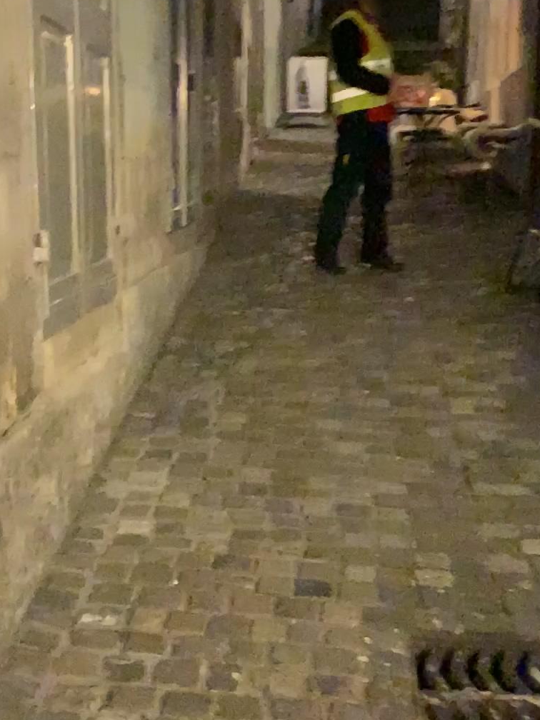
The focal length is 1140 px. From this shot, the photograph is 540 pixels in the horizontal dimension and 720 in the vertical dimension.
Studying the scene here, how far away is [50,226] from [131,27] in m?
1.78

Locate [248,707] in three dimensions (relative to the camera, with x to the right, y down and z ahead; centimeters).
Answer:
(-4, 70, 227)

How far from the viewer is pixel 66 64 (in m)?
3.02

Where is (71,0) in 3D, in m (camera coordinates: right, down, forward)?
(-0.53, -0.97, 3.08)

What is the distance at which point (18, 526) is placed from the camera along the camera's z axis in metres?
2.59

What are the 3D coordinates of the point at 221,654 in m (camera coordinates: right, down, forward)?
(-0.10, 0.64, 2.47)

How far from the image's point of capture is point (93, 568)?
9.27 ft

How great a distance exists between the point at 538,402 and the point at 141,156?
75.8 inches

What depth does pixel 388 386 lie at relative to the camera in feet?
14.7

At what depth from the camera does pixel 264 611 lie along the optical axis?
2673mm

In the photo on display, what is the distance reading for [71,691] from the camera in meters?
2.27

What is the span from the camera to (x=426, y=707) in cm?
231

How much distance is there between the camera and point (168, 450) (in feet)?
12.1

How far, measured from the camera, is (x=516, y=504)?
3360 millimetres
